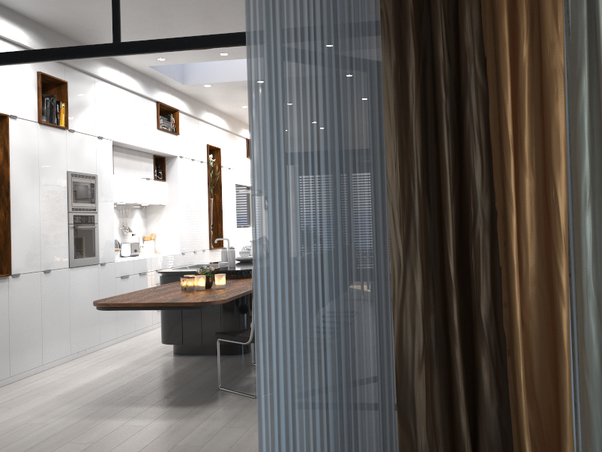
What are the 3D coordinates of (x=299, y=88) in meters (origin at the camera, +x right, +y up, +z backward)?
(-0.01, 0.52, -2.49)

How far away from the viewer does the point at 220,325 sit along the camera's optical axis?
6804mm

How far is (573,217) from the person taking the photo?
2284mm

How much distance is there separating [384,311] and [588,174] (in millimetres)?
862

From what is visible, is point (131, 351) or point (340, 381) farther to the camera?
point (131, 351)

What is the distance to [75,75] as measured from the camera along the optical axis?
7.18 m

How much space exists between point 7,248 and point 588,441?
5230 millimetres

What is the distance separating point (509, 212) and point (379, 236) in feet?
1.57

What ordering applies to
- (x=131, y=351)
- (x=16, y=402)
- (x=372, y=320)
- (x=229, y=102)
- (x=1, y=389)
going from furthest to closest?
(x=229, y=102)
(x=131, y=351)
(x=1, y=389)
(x=16, y=402)
(x=372, y=320)

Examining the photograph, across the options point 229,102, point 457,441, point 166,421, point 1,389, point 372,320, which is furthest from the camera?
point 229,102

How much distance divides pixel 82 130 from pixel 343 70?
5.48 meters

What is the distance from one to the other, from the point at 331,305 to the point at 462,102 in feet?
2.90

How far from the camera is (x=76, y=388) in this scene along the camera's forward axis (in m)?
5.76

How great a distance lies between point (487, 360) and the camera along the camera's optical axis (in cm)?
229

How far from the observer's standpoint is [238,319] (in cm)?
678

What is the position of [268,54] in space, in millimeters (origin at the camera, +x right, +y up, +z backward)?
(-124, 660, -2546)

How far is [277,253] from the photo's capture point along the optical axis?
2.52m

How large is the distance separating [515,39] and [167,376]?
15.4 feet

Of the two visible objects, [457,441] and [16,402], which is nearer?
[457,441]

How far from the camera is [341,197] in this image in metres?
2.49

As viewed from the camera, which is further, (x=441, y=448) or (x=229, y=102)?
(x=229, y=102)

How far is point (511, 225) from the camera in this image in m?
2.24

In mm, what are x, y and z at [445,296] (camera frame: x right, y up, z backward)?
(500, -244, -2287)
